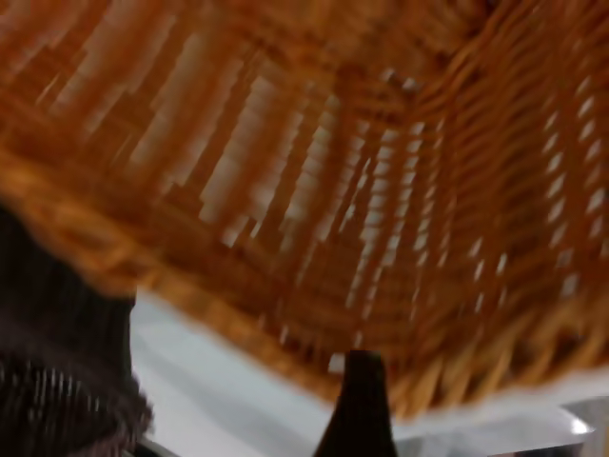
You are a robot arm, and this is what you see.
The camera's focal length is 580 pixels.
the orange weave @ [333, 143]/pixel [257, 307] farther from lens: The orange weave @ [333, 143].
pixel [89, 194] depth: 6.4 inches.
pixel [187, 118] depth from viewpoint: 7.2 inches.
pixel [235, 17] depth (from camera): 7.2 inches.
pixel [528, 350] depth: 4.4 inches.
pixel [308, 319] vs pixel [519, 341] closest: Pixel [519, 341].
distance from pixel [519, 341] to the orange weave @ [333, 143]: 3.9 inches.
